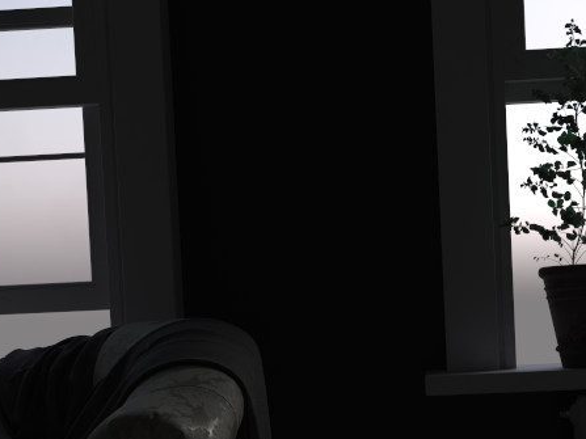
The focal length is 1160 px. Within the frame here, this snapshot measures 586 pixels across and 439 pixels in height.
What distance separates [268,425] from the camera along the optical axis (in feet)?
10.3

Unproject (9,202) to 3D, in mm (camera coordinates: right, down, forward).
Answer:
(-1010, -54, 4284)

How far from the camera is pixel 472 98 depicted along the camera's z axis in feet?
13.1

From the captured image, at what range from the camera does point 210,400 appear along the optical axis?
104 inches

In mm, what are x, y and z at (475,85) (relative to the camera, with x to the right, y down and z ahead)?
(622, -452, 4001)

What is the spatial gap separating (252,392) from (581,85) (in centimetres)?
158

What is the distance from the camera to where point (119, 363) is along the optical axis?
3.21 metres

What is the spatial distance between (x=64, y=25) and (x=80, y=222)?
69 cm

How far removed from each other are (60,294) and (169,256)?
44 centimetres

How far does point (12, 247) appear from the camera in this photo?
4270 millimetres

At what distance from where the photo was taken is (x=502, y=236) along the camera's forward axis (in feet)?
13.1

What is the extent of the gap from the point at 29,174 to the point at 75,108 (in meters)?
0.29

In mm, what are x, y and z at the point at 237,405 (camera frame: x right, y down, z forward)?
(-131, 441, 2741)

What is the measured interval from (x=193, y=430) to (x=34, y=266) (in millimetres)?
1919

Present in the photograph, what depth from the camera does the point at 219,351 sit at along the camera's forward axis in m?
2.91

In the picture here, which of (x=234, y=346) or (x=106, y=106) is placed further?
(x=106, y=106)

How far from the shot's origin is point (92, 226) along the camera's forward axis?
4.21m

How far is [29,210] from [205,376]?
1.72 metres

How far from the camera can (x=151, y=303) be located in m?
4.08
